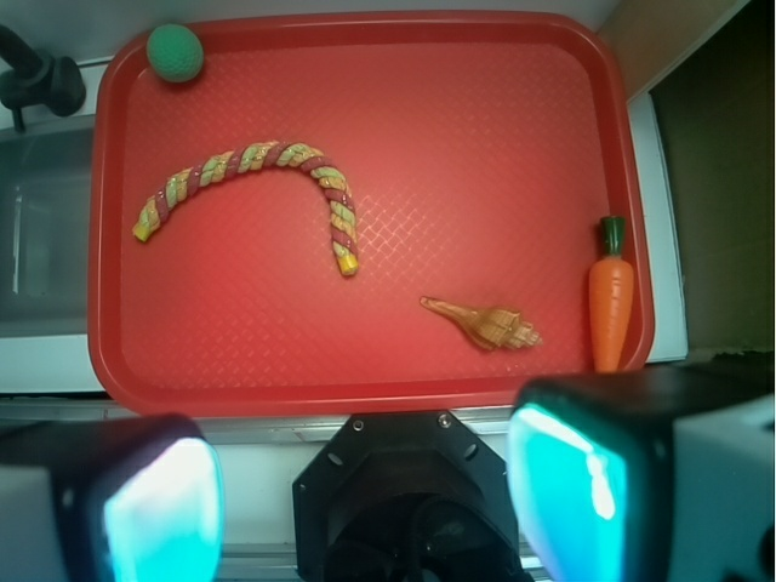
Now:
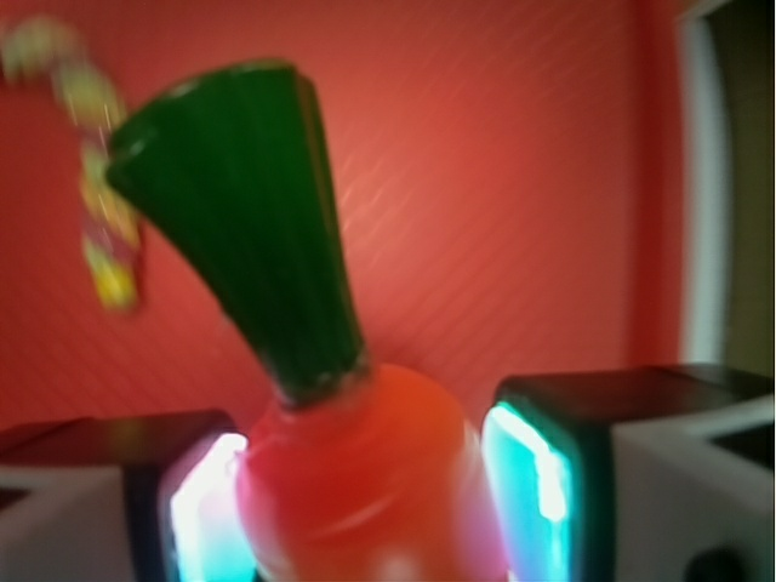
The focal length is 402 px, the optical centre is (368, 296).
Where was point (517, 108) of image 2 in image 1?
[539, 164]
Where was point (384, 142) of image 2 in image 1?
[472, 187]
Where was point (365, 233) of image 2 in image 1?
[466, 233]
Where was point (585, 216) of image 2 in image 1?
[583, 216]
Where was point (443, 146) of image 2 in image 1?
[502, 186]
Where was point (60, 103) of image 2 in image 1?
[311, 178]
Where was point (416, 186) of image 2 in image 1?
[490, 208]
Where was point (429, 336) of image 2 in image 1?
[504, 285]
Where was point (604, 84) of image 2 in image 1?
[587, 145]
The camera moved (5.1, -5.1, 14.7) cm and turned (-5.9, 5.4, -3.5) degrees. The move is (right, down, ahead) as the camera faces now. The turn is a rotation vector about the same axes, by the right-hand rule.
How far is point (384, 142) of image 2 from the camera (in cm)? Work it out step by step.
Match in image 1: (472, 187)
Lens distortion: small
Without the rotation = (472, 187) rotated by (5.9, -5.4, 3.5) degrees = (443, 150)
Disparity in x = 443 - 384 = 59 px
Pixels from centre = 443 - 368 = 75 px
Depth = (focal length * move right - pixels from centre * move ahead) / disparity = (402 * 5.1 - 75 * 14.7) / 59 = (2050.2 - 1102.5) / 59 = 947.7 / 59 = 16.1 cm
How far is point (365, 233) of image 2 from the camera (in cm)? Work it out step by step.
Match in image 1: (466, 233)
Lens distortion: small
Without the rotation = (466, 233) rotated by (5.9, -5.4, 3.5) degrees = (433, 196)
Disparity in x = 433 - 365 = 68 px
Pixels from centre = 433 - 368 = 65 px
Depth = (focal length * move right - pixels from centre * move ahead) / disparity = (402 * 5.1 - 65 * 14.7) / 68 = (2050.2 - 955.5) / 68 = 1094.7 / 68 = 16.1 cm
